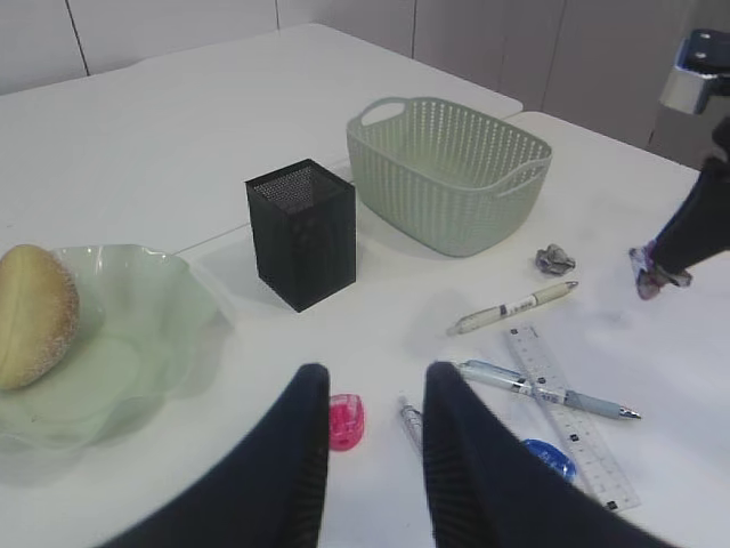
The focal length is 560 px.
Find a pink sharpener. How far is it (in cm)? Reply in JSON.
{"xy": [346, 405], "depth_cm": 41.6}
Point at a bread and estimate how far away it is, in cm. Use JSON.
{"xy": [39, 296], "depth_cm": 43.8}
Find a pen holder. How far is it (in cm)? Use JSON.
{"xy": [305, 262], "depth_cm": 49.4}
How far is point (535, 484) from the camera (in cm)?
7.4
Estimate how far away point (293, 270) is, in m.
0.493
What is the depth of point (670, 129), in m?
1.628
